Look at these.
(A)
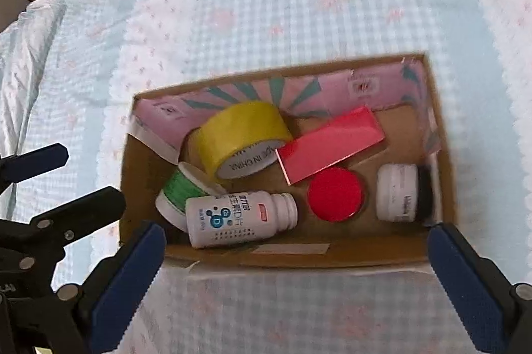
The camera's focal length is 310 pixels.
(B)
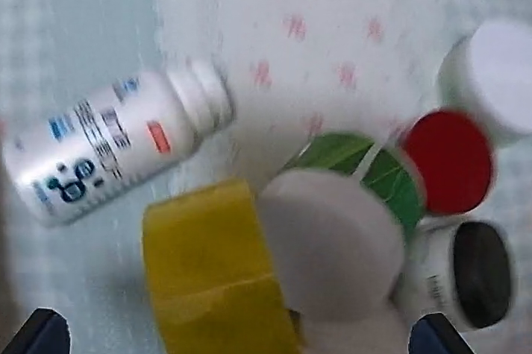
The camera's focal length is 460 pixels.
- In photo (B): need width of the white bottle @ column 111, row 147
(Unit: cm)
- My estimate is 4.7 cm.
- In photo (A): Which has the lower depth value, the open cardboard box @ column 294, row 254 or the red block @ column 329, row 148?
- Pretty sure it's the open cardboard box.
